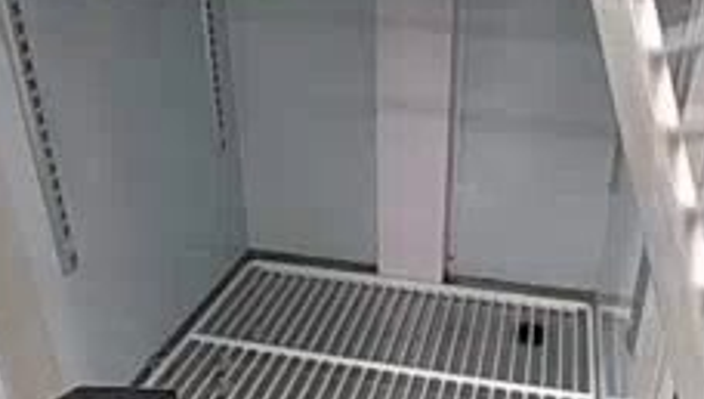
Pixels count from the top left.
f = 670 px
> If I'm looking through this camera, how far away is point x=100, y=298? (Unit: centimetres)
65.0cm
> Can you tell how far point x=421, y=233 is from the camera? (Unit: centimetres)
84.3cm
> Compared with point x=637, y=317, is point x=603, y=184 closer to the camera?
no
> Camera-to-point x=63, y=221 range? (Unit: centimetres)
59.1cm
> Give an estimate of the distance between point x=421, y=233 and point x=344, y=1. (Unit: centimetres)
29.6cm
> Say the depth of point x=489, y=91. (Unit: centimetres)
75.1cm
